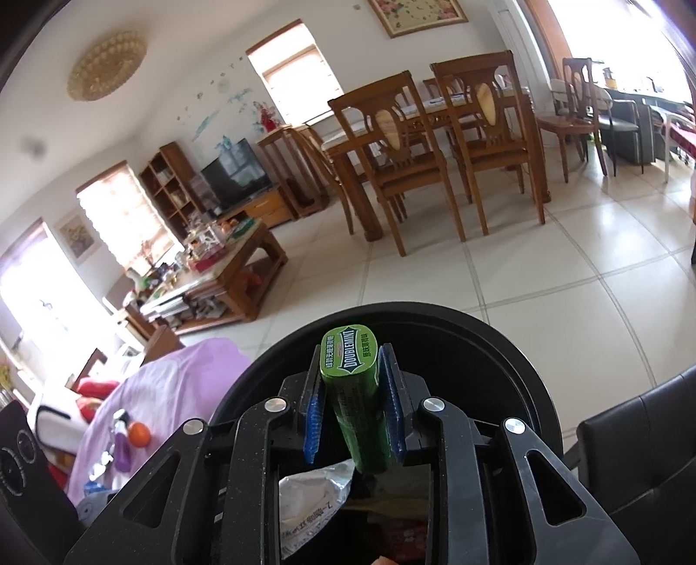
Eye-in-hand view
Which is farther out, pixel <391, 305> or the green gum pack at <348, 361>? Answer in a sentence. Pixel <391, 305> lies farther out.
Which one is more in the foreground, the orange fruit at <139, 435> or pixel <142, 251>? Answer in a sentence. Pretty sure it's the orange fruit at <139, 435>.
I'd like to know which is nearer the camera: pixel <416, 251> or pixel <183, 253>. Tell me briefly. Should be pixel <416, 251>.
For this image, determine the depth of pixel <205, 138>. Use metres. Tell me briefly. Maybe 3.00 m.
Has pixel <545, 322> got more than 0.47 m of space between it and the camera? Yes.
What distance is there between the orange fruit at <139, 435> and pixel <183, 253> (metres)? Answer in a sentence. The distance is about 2.41 m.
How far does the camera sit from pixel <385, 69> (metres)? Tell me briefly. 2.25 m.
